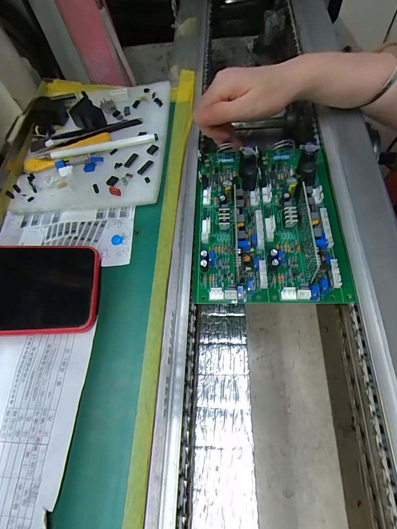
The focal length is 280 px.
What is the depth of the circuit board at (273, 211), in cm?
26.5
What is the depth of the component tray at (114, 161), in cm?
31.6
